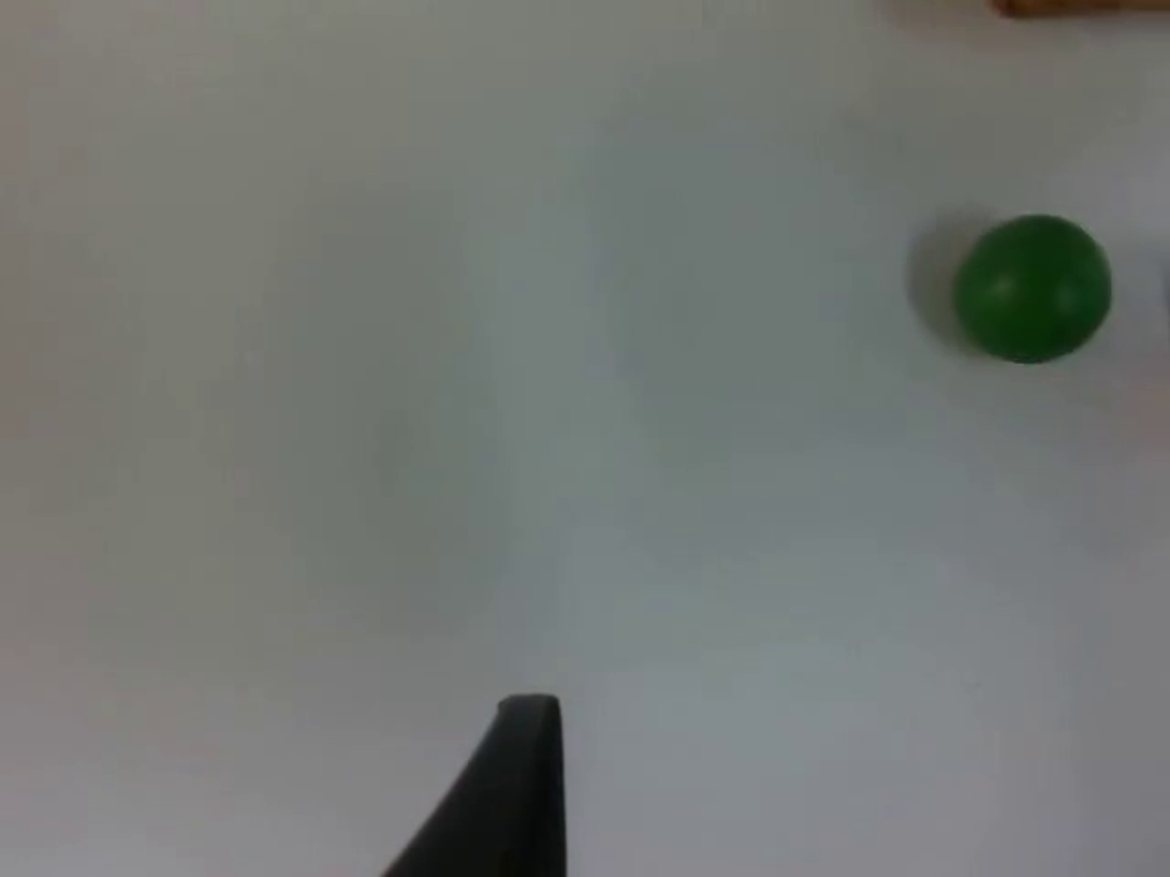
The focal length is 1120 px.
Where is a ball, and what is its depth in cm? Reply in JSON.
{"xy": [1033, 287], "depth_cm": 31.4}
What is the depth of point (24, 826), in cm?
28.0
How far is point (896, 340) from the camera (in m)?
0.351
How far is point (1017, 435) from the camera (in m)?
0.356
